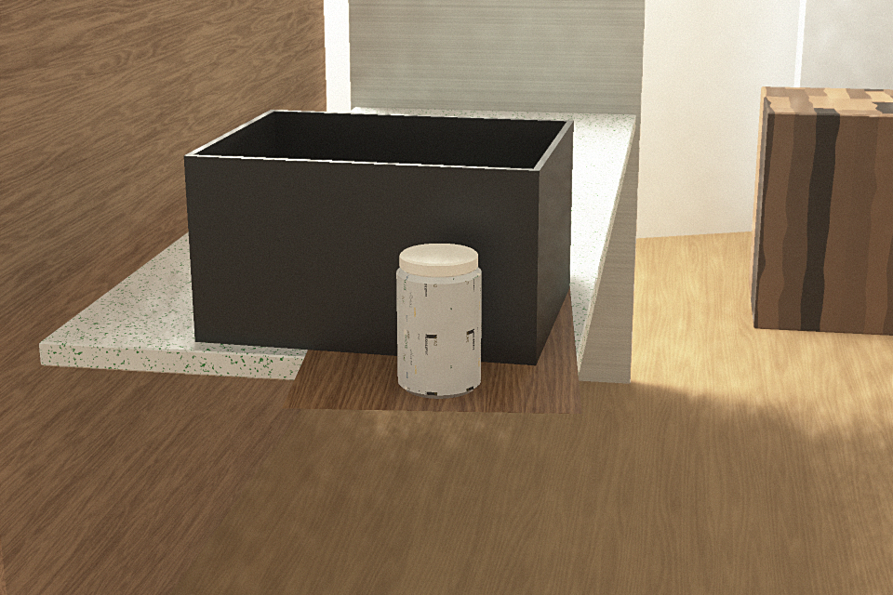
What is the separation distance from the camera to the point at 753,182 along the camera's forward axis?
4.470 meters

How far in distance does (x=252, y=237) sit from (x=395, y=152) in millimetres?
310

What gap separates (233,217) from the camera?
1.579m

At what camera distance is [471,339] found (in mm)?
1454

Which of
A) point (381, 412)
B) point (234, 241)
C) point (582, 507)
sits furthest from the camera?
point (381, 412)

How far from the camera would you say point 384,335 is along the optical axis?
5.196ft

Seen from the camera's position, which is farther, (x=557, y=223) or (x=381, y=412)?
(x=381, y=412)

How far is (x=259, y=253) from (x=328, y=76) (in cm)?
257.1

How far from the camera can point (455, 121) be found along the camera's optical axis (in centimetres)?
179.5

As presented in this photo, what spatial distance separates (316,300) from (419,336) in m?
0.193

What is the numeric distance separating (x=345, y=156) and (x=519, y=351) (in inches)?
16.94

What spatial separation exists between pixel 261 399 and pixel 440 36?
2.925ft

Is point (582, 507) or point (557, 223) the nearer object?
point (557, 223)

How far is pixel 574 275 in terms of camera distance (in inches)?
74.34

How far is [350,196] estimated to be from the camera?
60.75 inches

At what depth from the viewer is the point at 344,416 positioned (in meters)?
3.047

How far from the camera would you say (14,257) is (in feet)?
5.632

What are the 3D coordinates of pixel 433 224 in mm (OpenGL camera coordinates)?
(-14, 80, -1533)

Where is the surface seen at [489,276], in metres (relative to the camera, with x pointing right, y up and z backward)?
(0.047, 0.023, -1.537)

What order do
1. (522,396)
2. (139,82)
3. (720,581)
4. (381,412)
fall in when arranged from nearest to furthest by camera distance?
(522,396), (139,82), (720,581), (381,412)

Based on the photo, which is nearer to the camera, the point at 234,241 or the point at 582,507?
the point at 234,241

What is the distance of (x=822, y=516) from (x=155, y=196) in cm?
133.2

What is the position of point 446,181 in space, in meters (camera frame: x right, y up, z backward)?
(0.001, 0.125, -1.515)
